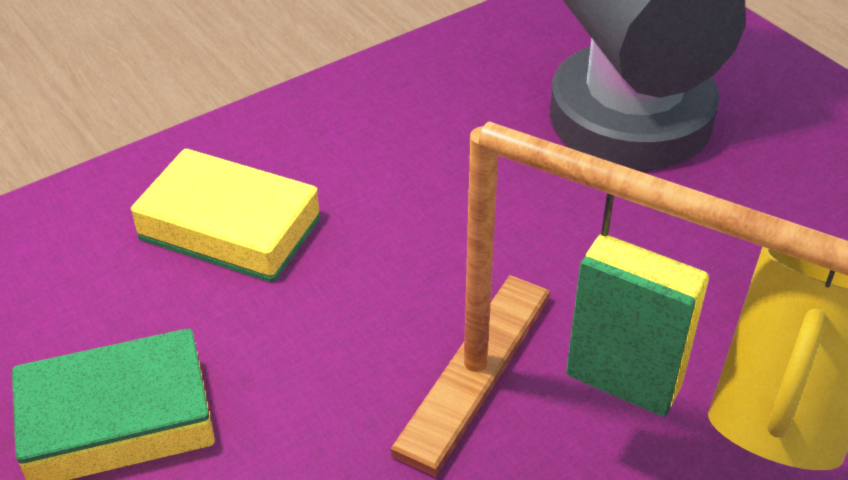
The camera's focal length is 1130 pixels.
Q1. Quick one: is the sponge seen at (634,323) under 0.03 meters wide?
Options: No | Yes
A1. No

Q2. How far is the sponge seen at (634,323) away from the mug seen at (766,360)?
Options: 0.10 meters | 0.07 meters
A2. 0.07 meters

